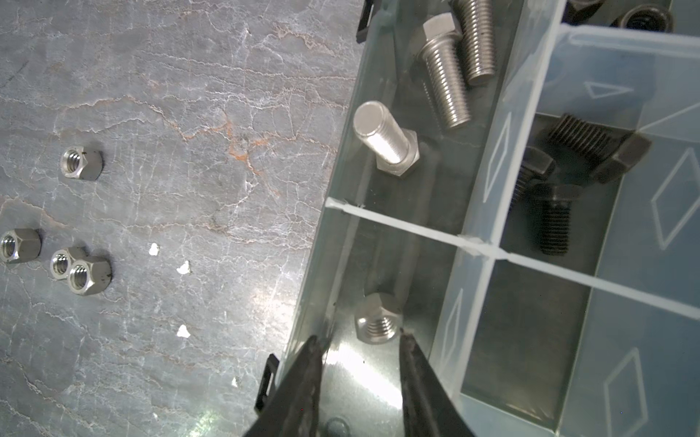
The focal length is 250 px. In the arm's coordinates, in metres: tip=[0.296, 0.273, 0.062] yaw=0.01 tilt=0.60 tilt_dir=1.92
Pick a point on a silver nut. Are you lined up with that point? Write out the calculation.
Silver nut: at (377, 314)
Spot straight below the gripper: (371, 322)
Error right in the picture ≈ 0.003 m
Error up in the picture ≈ 0.004 m
Picture right, in the arm's axes = (cos(yaw), sin(yaw)) = (cos(0.01), sin(0.01)) = (1.000, 0.010)
Picture up, in the arm's axes = (-sin(yaw), cos(yaw)) = (-0.010, 1.000)
Move = error right × picture right + error up × picture up = 0.003 × (1.000, 0.010) + 0.004 × (-0.010, 1.000) = (0.003, 0.004) m
New position = tip + move = (0.296, 0.273) + (0.003, 0.004) = (0.299, 0.277) m
Length of the move = √(0.003² + 0.004²) = 0.005 m
Lined up (within 0.02 m)? 0.005 < 0.02, so yes
